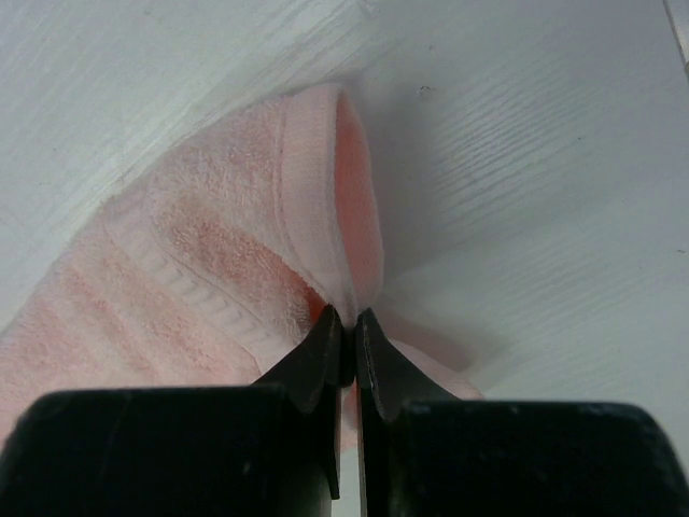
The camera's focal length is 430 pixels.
| true distance the point at 364,323 to the point at 245,240 | 4.8 centimetres |
| the point at 608,63 distance to camera | 11.6 centimetres |
| the point at 264,292 observed depth | 14.6 centimetres |
| direct distance the point at 474,444–the point at 608,63 | 12.6 centimetres |
| the point at 364,323 distance from viewpoint | 12.2 centimetres |
| lens-to-point at 282,234 distance | 13.3 centimetres |
